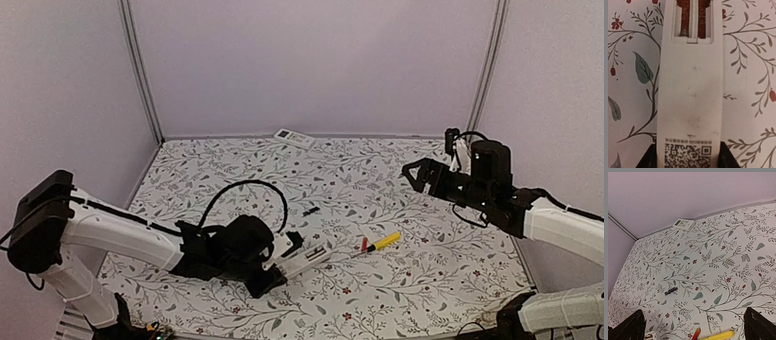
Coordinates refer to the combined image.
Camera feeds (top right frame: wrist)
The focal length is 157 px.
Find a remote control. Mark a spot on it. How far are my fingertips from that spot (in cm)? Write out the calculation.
Where the fingertips would meet: at (686, 149), depth ≈ 9.4 cm
Remote control: at (689, 100), depth ≈ 8.1 cm
Ahead = object depth - fingertip depth = 8.1 - 9.4 = -1.3 cm
Right of the fingertips ≈ 0.2 cm
Down from the fingertips ≈ -3.6 cm
Distance = √(ahead² + right² + down²) = √((-1.3)² + 0.2² + (-3.6)²) = 3.8 cm
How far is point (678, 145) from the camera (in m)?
0.076
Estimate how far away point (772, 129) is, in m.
0.119
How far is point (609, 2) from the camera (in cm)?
15.4
